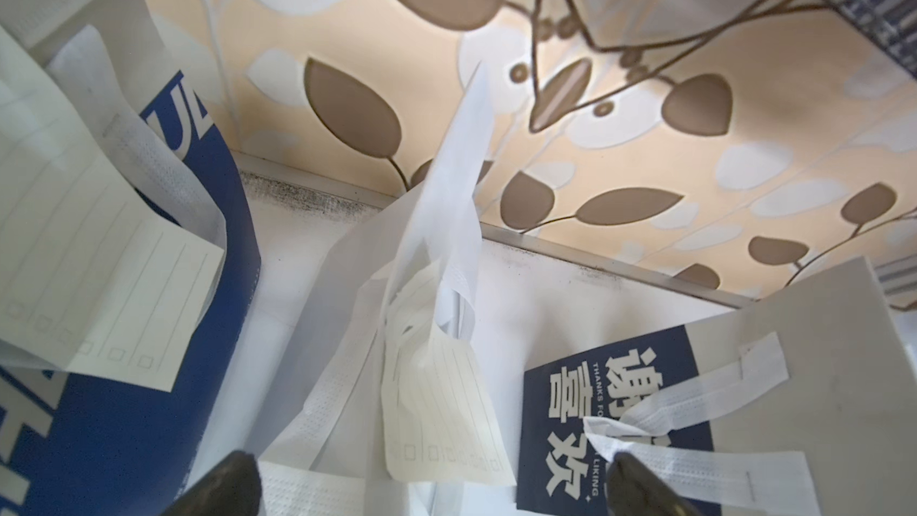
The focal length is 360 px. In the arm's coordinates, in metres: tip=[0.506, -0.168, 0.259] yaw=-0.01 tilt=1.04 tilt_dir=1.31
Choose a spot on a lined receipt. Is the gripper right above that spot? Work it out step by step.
Lined receipt: at (49, 258)
Going straight down, the gripper lands at: (399, 474)
Offset right in the picture ~ -0.119 m
Offset up in the picture ~ 0.060 m
Picture right, in the arm's axes = (cos(yaw), sin(yaw)) = (cos(-0.01), sin(-0.01)) = (1.000, -0.010)
Picture up, in the arm's axes = (-sin(yaw), cos(yaw)) = (0.010, 1.000)
Move = offset right * picture right + offset up * picture up = -0.119 * (1.000, -0.010) + 0.060 * (0.010, 1.000) = (-0.118, 0.061) m
Goal = tip + move = (0.506, -0.168) + (-0.118, 0.061) = (0.388, -0.107) m
Length of the move = sqrt((-0.118)**2 + 0.061**2) = 0.133 m
Lined up (within 0.02 m)? 0.133 >= 0.02, so no
